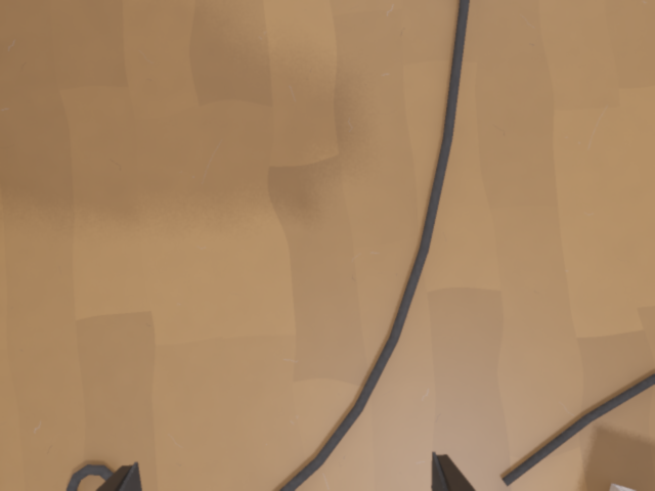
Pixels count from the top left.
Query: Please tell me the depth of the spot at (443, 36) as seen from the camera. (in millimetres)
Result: 214 mm
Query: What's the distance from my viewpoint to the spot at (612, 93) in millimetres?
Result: 212 mm
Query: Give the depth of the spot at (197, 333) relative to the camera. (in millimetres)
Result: 212 mm
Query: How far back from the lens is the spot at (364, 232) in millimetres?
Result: 212 mm
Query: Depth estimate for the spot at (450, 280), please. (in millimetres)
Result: 211 mm
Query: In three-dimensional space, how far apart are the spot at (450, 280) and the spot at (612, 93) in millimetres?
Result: 103 mm
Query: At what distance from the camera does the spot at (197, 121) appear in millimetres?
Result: 214 mm
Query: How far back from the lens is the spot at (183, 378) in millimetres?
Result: 211 mm
